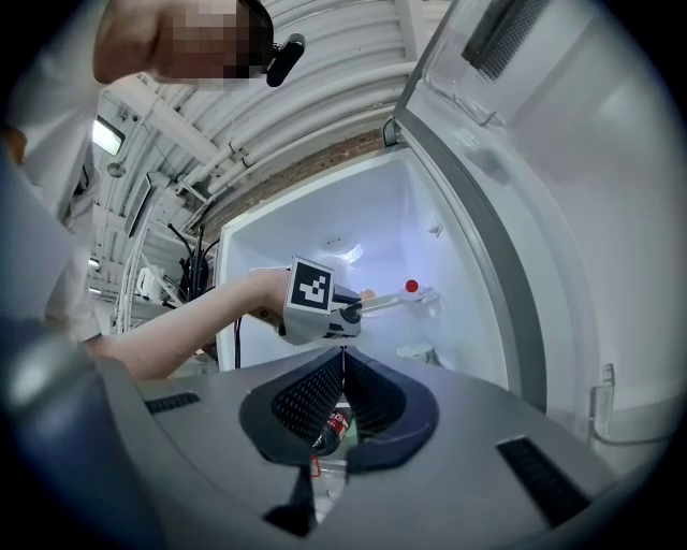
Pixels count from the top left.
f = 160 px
Depth of the spot at pixel (289,158) from the viewer in millimeters? Return JSON. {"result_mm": 1153}
what is distance of the spot at pixel (479,364) to the camera
[millimeters] Return JSON. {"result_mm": 171}
Find the distance between the spot at pixel (208,216) and the camera. [millimeters] Return JSON. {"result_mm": 1467}
Estimate the camera's range to the spot at pixel (342,121). [millimeters] Return JSON. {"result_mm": 908}
Farther one, the spot at pixel (370,128) or the spot at pixel (245,271)? Return JSON. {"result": "spot at pixel (370,128)"}
